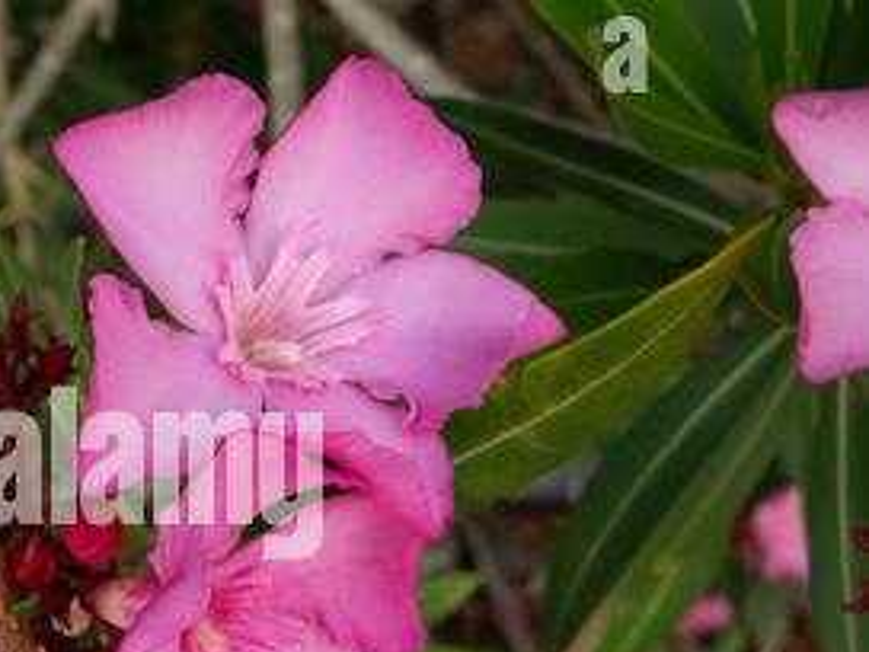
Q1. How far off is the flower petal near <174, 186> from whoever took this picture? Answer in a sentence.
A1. The depth at the flower petal near <174, 186> is 258 mm.

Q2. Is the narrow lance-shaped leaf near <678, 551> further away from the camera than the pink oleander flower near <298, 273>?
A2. yep

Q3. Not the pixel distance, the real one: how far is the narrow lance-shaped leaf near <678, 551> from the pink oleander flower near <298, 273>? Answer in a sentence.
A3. The Euclidean distance from the narrow lance-shaped leaf near <678, 551> to the pink oleander flower near <298, 273> measures 116 mm.

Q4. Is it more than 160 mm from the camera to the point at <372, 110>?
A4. yep

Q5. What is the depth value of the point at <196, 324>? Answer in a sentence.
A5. The camera's distance to the point at <196, 324> comes out to 260 mm.

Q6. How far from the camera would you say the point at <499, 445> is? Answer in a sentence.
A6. The point at <499, 445> lies at roughly 277 mm from the camera.

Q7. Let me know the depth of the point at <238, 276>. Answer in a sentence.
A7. The point at <238, 276> appears at a camera distance of 263 mm.

